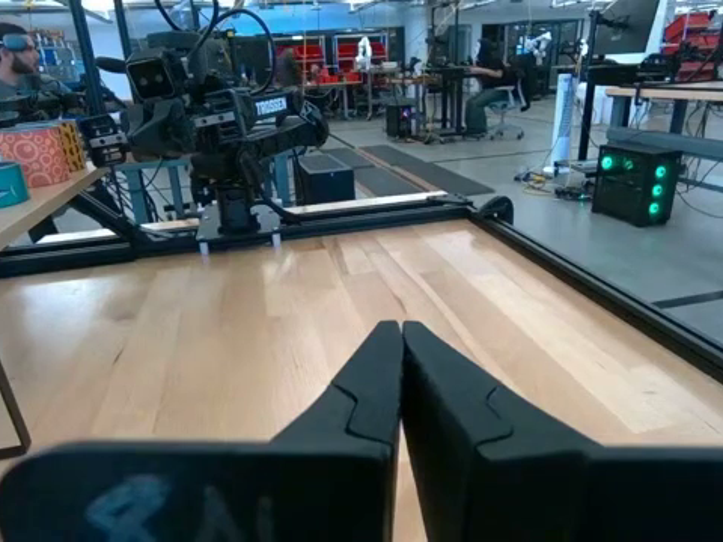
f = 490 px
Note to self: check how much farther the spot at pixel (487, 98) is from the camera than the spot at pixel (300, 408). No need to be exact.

17 ft

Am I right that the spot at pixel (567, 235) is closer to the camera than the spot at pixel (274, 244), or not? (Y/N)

N

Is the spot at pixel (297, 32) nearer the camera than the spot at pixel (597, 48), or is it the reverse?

The spot at pixel (597, 48)

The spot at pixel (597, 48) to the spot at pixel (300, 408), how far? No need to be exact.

14 ft

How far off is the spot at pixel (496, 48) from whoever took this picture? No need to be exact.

17 ft

